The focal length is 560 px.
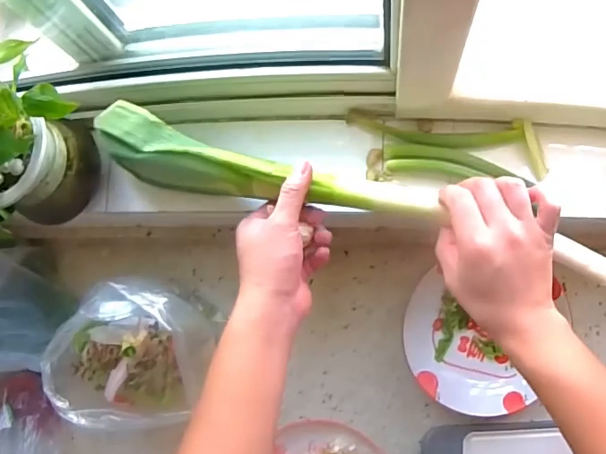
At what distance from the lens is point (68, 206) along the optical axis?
54.1 cm

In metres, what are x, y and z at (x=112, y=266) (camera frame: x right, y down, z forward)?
(-0.271, 0.052, 0.750)

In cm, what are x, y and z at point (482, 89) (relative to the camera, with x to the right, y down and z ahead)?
(16.1, -12.9, 48.0)

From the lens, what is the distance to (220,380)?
42.0 cm

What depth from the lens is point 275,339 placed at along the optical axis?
0.443 metres

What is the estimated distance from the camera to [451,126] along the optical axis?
54.1 centimetres

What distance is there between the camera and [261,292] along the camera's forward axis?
0.447 m

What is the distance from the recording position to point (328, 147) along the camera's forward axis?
55.1 cm

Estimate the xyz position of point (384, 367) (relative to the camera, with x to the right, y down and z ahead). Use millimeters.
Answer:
(99, 175, 669)

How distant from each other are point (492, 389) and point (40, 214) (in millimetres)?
546

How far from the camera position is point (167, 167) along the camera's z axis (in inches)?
20.33

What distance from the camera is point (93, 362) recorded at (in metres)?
0.581

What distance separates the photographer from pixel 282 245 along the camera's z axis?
0.460m
